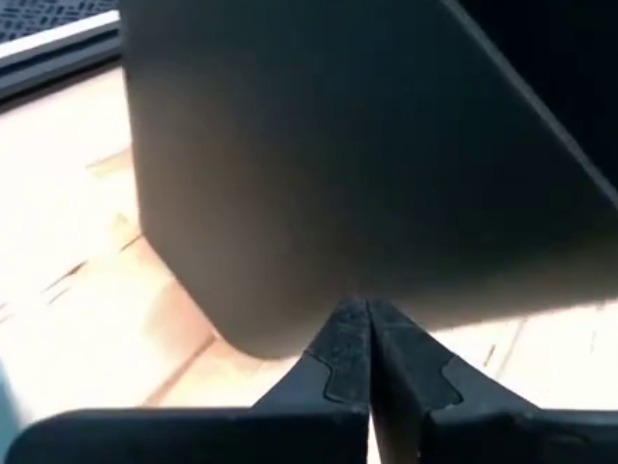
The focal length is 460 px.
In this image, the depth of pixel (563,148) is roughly 9.4 centimeters.
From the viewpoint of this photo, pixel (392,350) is 7.7 centimeters away.
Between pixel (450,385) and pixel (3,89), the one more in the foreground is pixel (450,385).
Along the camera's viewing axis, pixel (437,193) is 11.9 centimeters out.
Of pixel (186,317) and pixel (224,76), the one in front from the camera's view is pixel (224,76).
